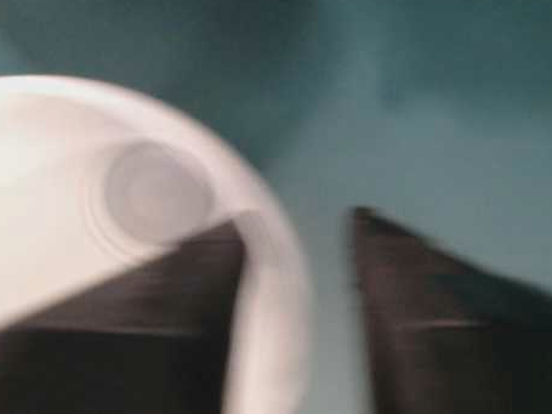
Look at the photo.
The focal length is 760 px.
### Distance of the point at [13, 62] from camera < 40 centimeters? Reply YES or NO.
YES

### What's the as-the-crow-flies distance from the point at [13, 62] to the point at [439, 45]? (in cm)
10.8 centimeters

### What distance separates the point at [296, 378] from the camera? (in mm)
216 millimeters

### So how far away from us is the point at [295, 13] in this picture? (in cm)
18.8 centimeters

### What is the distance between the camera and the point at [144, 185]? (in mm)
186 millimeters

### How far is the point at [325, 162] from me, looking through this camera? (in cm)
19.7 centimeters

